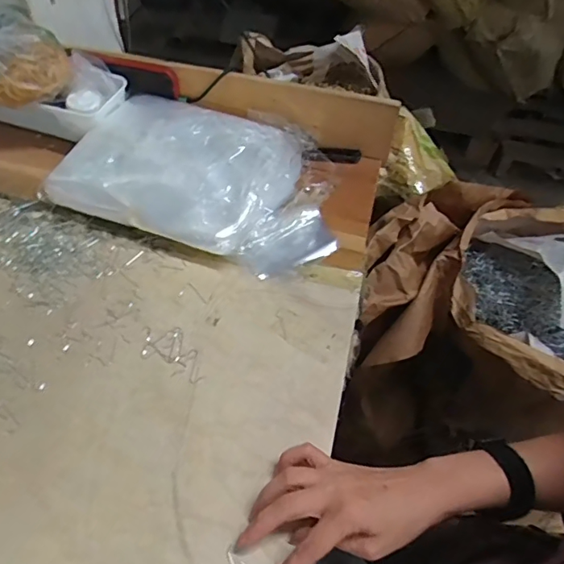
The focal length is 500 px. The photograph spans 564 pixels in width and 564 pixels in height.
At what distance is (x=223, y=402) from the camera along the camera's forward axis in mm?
472

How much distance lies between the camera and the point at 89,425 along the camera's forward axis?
1.478 ft

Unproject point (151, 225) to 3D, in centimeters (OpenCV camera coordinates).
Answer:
(-14.4, -6.3, 55.9)

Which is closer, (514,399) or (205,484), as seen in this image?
(205,484)

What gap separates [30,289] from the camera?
533 millimetres

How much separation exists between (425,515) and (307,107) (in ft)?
1.586

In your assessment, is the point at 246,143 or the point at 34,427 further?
the point at 246,143

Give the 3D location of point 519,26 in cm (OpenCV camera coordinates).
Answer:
(57.5, -62.0, 122.1)

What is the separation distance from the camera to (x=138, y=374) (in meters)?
0.485

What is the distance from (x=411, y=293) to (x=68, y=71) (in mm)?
507

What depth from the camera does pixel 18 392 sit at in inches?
18.35

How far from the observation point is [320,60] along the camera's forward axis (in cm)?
104.8

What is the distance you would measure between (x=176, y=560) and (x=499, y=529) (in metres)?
0.325

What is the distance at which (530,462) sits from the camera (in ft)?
1.389

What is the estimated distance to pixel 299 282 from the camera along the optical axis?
55.2 cm

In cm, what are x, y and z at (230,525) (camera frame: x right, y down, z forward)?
(-4.2, 19.7, 40.7)

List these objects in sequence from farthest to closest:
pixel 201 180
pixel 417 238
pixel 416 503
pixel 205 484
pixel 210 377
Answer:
pixel 417 238 → pixel 201 180 → pixel 210 377 → pixel 205 484 → pixel 416 503

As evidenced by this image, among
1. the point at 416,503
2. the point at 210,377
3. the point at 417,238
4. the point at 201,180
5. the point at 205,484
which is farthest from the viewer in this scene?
the point at 417,238

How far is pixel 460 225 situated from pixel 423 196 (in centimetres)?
9.1

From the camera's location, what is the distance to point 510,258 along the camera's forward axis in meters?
0.666

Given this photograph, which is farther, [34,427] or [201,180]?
[201,180]

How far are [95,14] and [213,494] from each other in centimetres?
73.6

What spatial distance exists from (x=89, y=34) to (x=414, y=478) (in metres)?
0.763
